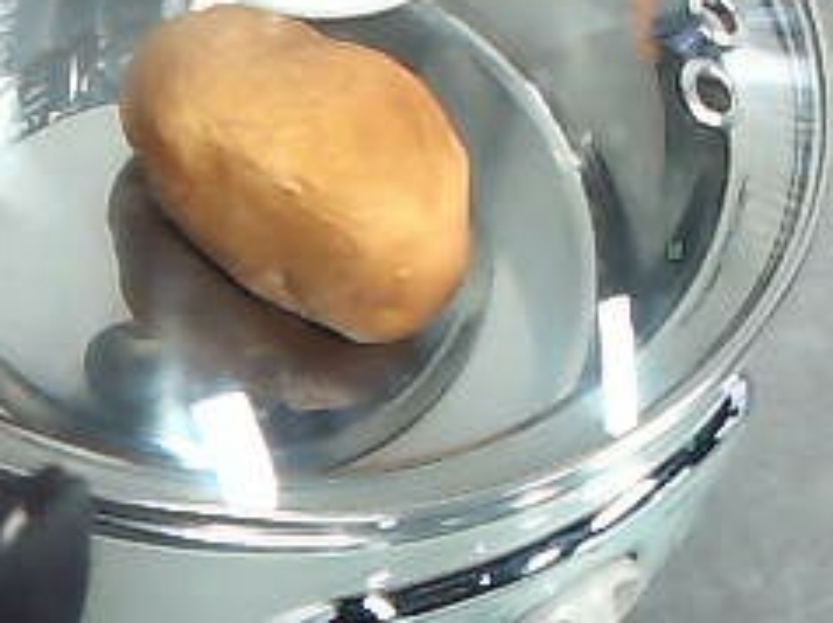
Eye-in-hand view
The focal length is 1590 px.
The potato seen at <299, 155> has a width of 6 cm.
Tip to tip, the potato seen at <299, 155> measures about 8 cm.
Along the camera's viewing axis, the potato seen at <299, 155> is 34 cm out.
